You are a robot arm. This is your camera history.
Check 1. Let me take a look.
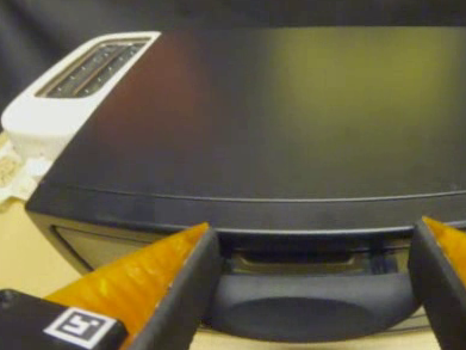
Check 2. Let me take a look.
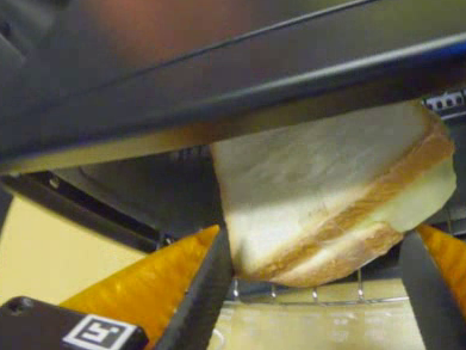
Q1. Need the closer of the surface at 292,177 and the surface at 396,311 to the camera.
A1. the surface at 292,177

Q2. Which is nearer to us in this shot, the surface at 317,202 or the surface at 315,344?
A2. the surface at 317,202

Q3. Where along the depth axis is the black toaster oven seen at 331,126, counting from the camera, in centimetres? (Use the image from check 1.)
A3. 20.5 cm

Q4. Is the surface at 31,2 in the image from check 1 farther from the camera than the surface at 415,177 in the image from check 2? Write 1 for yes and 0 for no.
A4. 1

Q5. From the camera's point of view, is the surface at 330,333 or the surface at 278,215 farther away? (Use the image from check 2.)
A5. the surface at 330,333

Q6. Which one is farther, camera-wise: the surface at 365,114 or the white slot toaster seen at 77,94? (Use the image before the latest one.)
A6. the white slot toaster seen at 77,94

